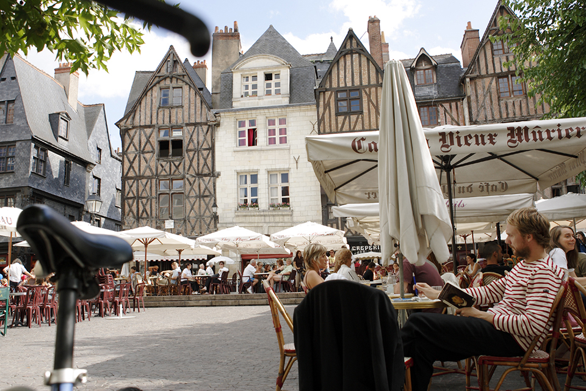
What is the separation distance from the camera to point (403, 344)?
9.14 feet

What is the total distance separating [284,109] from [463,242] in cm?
1126

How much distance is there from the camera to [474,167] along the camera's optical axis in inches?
284

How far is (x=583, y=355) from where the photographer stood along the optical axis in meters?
3.18

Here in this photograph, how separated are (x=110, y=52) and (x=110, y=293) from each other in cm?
983

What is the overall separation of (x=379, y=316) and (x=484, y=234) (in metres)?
17.6

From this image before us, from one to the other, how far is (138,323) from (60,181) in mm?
19851

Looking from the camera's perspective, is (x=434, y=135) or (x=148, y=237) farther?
(x=148, y=237)

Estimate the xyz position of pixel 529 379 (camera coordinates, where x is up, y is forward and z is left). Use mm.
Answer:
(-1234, 3180, -1591)

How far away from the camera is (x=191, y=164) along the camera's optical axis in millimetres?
24312

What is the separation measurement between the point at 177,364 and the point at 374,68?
68.2 feet

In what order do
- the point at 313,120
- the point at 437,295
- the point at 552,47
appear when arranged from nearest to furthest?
the point at 437,295 → the point at 552,47 → the point at 313,120

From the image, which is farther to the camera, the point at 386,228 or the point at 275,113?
the point at 275,113

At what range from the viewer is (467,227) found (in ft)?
40.0

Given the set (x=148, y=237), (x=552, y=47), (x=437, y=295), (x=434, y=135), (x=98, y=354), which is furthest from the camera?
(x=148, y=237)

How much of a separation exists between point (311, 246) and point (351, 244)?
18357mm

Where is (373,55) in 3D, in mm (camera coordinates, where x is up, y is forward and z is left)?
(7572, 25656, -4391)

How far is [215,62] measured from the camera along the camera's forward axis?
26.7 meters

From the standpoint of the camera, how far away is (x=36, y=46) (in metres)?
4.04

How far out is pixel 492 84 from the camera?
2284cm

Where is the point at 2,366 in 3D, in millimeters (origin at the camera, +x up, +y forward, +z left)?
(-1938, 5348, 3291)

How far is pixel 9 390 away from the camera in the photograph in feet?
1.97

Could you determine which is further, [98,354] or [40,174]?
[40,174]
